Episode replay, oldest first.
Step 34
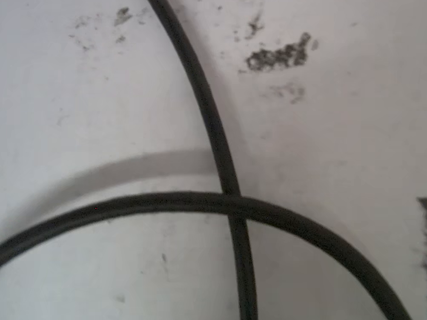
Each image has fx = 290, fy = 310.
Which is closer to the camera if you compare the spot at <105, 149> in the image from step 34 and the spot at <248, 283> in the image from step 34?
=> The spot at <248, 283> in the image from step 34
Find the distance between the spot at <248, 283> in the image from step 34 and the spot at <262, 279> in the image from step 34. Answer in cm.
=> 0.7 centimetres
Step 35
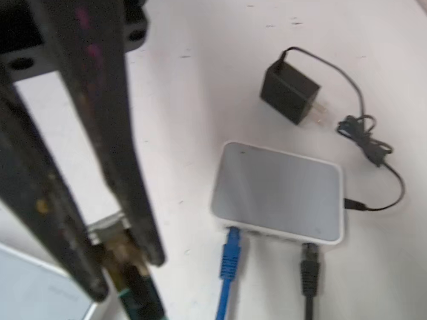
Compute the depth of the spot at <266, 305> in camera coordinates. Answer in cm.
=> 19.5 centimetres
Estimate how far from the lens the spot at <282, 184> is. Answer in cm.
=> 22.1 centimetres
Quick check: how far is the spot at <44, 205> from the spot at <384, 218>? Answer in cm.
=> 25.4 centimetres
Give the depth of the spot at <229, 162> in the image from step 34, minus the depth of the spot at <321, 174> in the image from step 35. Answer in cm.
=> -12.4 centimetres
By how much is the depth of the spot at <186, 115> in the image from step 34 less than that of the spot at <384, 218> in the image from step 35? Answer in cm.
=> 12.1 centimetres
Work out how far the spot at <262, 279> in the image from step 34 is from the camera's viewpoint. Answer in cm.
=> 9.9 centimetres
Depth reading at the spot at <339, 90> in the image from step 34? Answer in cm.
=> 10.3 centimetres
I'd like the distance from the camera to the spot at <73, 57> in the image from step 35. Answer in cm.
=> 6.8 centimetres
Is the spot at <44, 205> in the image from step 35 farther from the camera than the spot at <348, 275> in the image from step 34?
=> No
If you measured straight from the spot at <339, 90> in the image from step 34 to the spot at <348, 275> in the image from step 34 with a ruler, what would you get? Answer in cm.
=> 6.3 centimetres
